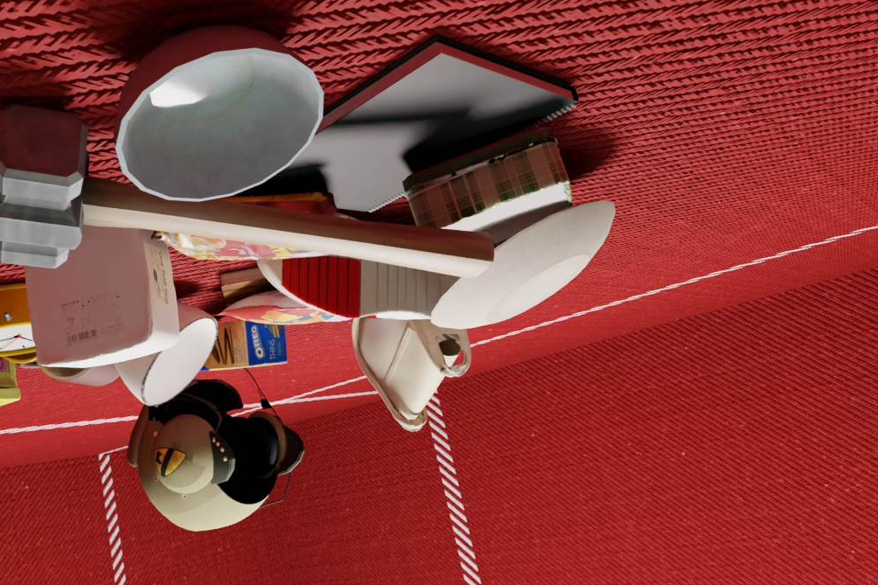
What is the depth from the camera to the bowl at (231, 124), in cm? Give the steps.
Edge pixels: (117, 113), (323, 113)
True span parallel to the image plane ≈ 10.4 cm
Span in pixels = 323 − 117 = 206 px
Focal length ≈ 800 px
Distance from the camera = focal length × true span ÷ span in pixels = 800 × 10.4 ÷ 206 = 40.4 cm
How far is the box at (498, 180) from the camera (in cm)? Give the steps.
Edge pixels: (415, 222), (566, 168)
True span parallel to the image plane ≈ 13.0 cm
Span in pixels = √((566 − 415)² + (222 − 168)²) = 160 px
Distance from the camera = focal length × true span ÷ span in pixels = 800 × 13.0 ÷ 160 = 65.0 cm
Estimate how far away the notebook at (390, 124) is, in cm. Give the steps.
Edge pixels: (245, 193), (501, 61)
True span parallel to the image plane ≈ 20.1 cm
Span in pixels = √((501 − 245)² + (193 − 61)²) = 288 px
Distance from the camera = focal length × true span ÷ span in pixels = 800 × 20.1 ÷ 288 = 55.8 cm
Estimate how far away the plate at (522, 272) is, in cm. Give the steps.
Edge pixels: (437, 325), (614, 204)
True span parallel to the image plane ≈ 19.1 cm
Span in pixels = √((614 − 437)² + (325 − 204)²) = 214 px
Distance from the camera = focal length × true span ÷ span in pixels = 800 × 19.1 ÷ 214 = 71.4 cm
